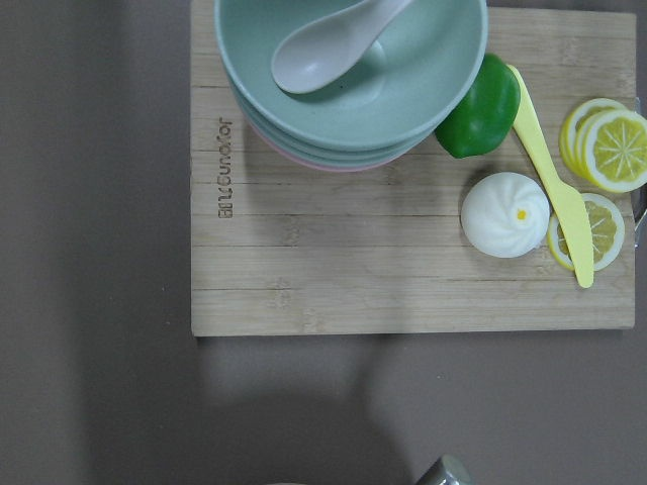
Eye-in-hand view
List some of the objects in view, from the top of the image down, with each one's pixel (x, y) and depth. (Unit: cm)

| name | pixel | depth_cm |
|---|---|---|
| white spoon | [319, 52] | 26.3 |
| teal bowl | [418, 70] | 27.0 |
| green bell pepper | [484, 117] | 29.4 |
| lemon slice | [573, 123] | 34.1 |
| lemon slice | [580, 137] | 33.6 |
| lemon slice | [614, 142] | 33.5 |
| teal bowl | [332, 157] | 24.3 |
| yellow plastic knife | [567, 203] | 34.1 |
| lemon slice | [608, 224] | 34.7 |
| wooden cutting board | [280, 246] | 33.3 |

